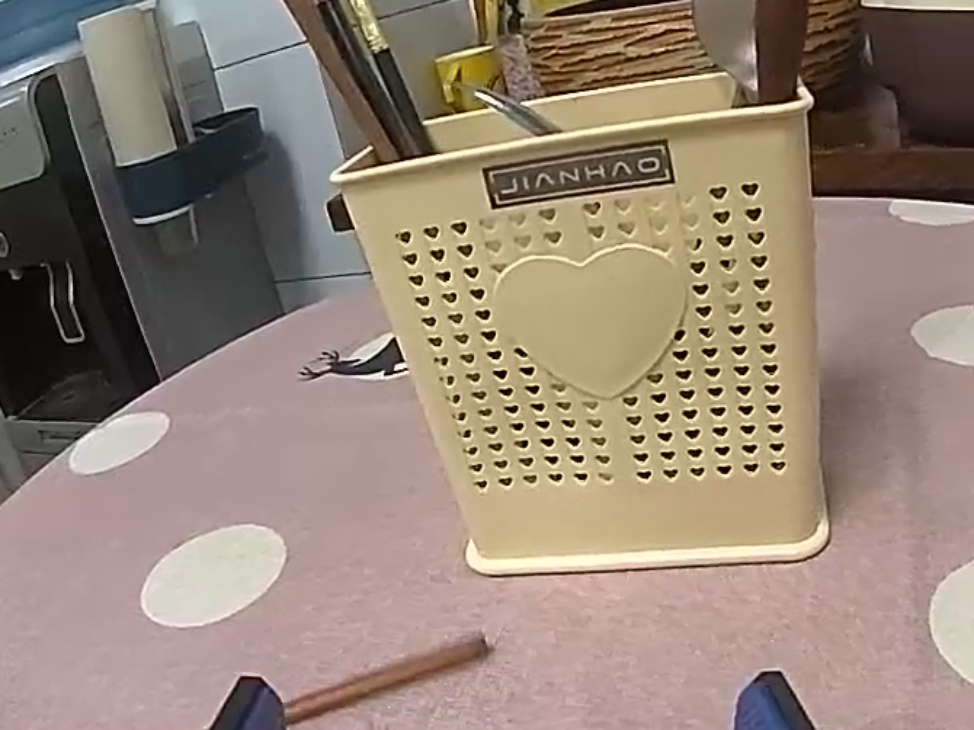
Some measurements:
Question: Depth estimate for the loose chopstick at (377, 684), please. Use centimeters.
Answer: about 29.2 centimeters

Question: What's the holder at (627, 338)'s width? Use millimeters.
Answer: about 130 millimeters

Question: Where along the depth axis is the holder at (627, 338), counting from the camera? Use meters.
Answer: about 0.264 meters

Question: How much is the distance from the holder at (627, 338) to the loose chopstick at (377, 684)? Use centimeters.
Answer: about 14.0 centimeters

